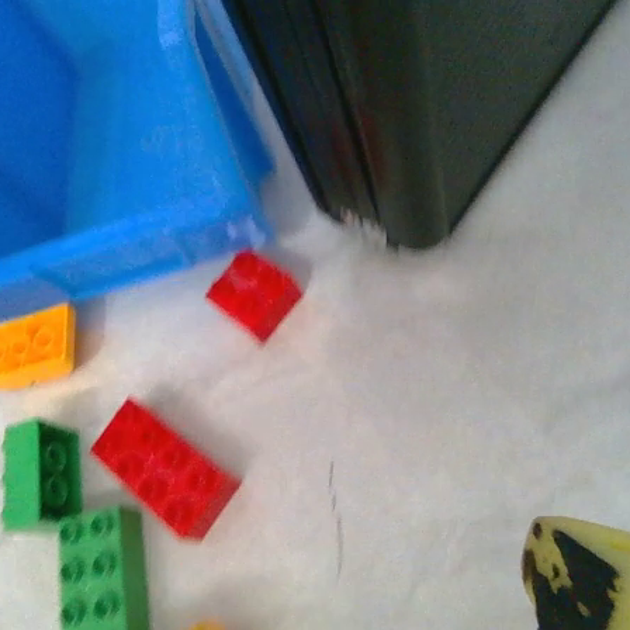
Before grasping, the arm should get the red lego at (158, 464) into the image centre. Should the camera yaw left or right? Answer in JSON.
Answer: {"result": "left"}
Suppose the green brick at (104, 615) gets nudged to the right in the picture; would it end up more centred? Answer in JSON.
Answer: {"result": "yes"}
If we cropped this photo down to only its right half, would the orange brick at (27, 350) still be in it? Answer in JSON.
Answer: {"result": "no"}
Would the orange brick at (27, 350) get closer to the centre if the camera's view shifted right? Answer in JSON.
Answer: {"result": "no"}
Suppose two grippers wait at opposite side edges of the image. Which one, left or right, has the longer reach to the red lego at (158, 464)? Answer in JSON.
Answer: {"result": "right"}
